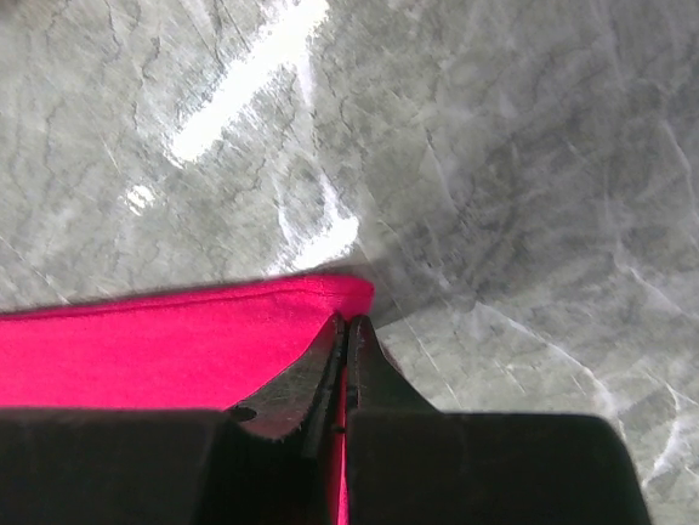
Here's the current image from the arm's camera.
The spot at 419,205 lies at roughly 12 centimetres from the camera.
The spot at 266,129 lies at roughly 12 centimetres from the camera.
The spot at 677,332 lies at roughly 13 centimetres from the camera.
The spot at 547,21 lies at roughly 9 centimetres from the camera.
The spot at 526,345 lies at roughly 14 centimetres from the camera.
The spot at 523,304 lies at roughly 13 centimetres from the camera.
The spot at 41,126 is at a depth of 13 centimetres.
